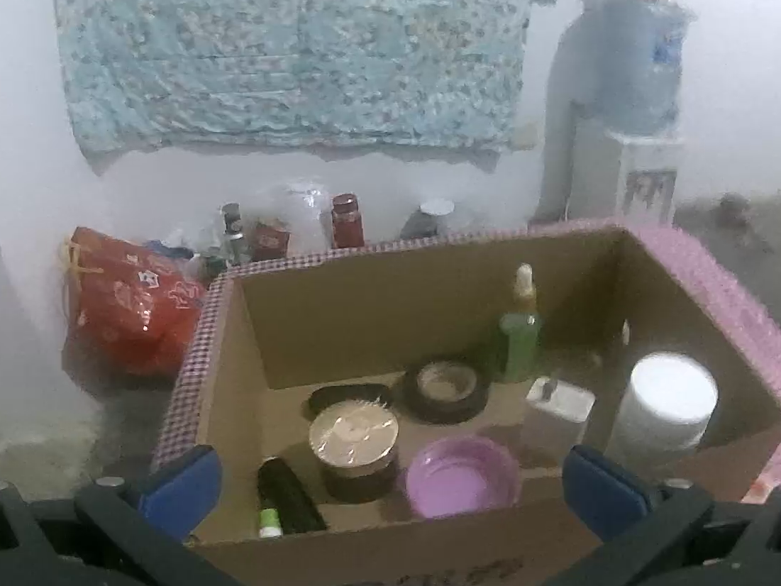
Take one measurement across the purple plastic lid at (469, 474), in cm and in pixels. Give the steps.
Physical size ~ 7.9 cm
Edges: (404, 484), (519, 467)
Size in the image = sqrt((519 - 404)**2 + (484 - 467)**2) = 116 px
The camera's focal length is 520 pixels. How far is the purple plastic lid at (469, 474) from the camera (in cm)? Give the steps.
Distance = focal length * physical size / size in the image = 520 * 7.9 / 116 = 35.4 cm
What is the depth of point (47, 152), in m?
1.042
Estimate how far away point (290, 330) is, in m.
0.398
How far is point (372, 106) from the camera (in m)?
1.456
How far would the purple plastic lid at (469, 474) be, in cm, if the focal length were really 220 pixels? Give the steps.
Distance = focal length * physical size / size in the image = 220 * 7.9 / 116 = 15.0 cm
